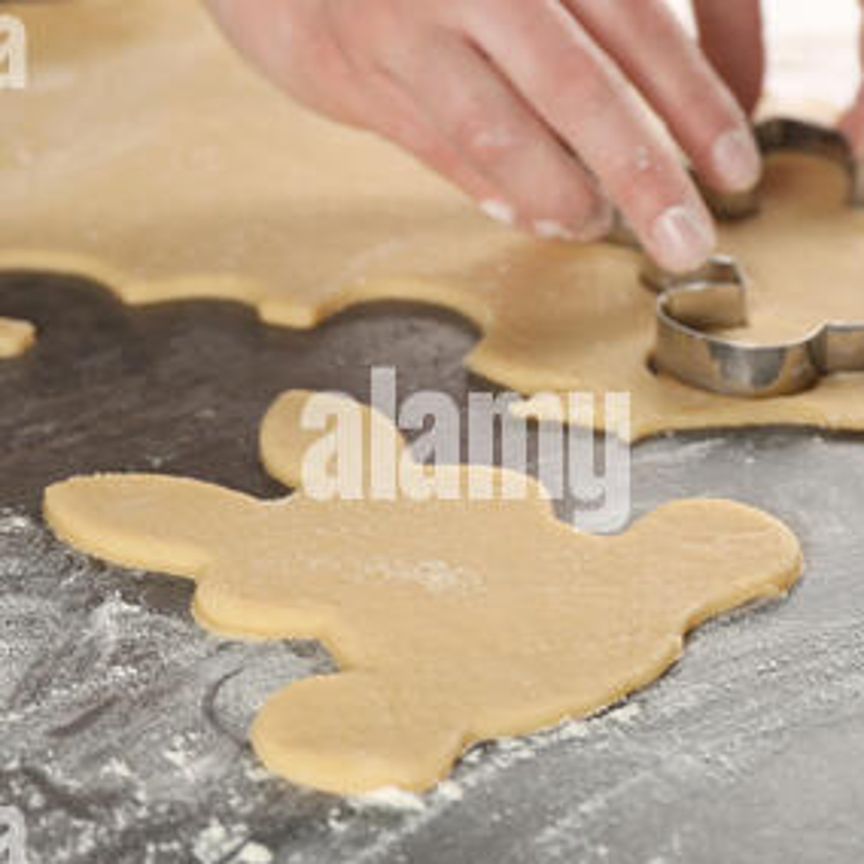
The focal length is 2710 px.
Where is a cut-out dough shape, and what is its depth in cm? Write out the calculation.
Position in the image: (424, 600)
Opposite edges: (53, 527), (783, 588)
Apparent size = √((783 - 53)² + (588 - 527)²) = 733 px
Actual size ≈ 11.9 cm
Depth = focal length × actual size / apparent size = 2710 × 11.9 / 733 = 44.0 cm
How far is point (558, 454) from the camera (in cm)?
48.4
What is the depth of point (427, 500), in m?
0.462
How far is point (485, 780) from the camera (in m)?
0.408
